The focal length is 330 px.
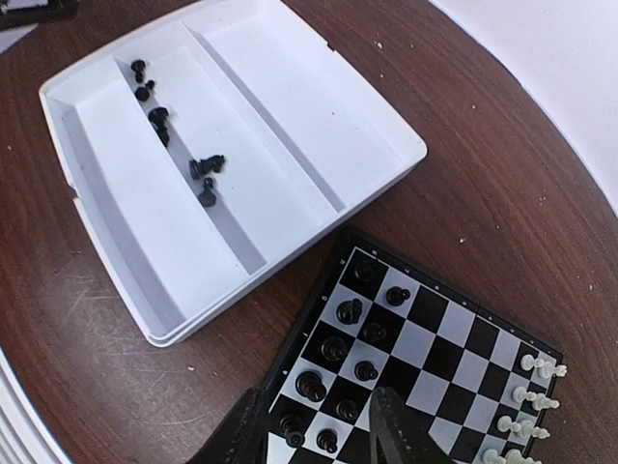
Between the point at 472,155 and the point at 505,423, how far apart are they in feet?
0.917

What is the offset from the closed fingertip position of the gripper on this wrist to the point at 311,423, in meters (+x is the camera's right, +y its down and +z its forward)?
(-0.003, 0.090, 0.123)

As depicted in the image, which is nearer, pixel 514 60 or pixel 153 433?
pixel 153 433

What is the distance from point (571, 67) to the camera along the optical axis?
1.064 feet

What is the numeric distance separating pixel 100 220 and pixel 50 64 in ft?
0.831

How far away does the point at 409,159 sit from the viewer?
28.4 centimetres

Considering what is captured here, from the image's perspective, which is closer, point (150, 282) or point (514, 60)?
point (150, 282)

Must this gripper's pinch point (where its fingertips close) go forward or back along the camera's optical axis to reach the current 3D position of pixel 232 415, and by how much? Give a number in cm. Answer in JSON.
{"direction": "back", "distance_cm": 1.8}

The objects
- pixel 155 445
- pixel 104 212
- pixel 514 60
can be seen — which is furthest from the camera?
pixel 514 60

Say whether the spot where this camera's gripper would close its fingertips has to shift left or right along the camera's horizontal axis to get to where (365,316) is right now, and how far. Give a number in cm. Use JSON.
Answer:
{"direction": "right", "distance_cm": 3.8}

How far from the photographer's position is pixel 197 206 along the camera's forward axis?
257 mm

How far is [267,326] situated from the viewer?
0.811ft

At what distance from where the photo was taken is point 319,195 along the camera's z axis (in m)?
0.264

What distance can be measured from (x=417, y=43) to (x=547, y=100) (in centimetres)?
22.5

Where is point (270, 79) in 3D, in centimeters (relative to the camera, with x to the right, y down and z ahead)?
(-4.4, -15.2, 30.8)

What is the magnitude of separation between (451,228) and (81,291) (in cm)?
34.1

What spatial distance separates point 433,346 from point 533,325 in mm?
142

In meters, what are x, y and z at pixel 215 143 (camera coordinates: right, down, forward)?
(-0.088, -0.077, 0.278)

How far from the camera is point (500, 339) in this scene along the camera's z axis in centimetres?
25.8

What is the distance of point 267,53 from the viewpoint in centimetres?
31.8

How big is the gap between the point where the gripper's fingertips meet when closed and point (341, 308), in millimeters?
145

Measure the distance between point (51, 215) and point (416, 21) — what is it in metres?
0.504

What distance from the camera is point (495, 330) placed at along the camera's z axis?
10.22 inches

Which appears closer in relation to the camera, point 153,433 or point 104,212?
point 153,433

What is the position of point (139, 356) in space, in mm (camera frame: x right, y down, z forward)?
(-138, 100, 222)

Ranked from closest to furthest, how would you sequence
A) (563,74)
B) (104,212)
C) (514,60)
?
1. (104,212)
2. (563,74)
3. (514,60)

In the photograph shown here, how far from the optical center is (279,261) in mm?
222
